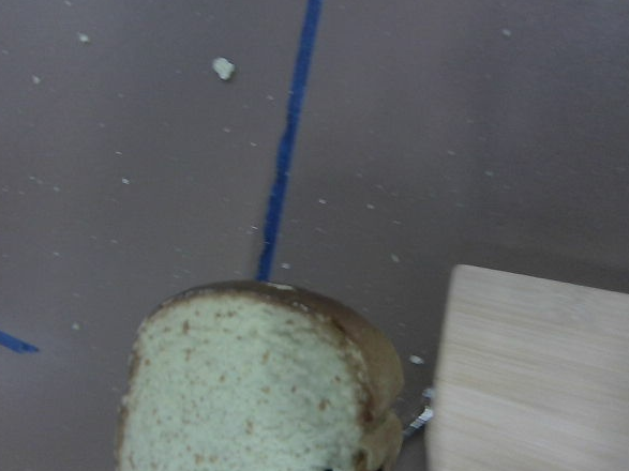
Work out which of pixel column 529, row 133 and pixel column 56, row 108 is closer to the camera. Pixel column 529, row 133.
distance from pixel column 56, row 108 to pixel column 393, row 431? Approximately 35.8 centimeters.
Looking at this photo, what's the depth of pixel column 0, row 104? Approximately 41.2 centimeters.
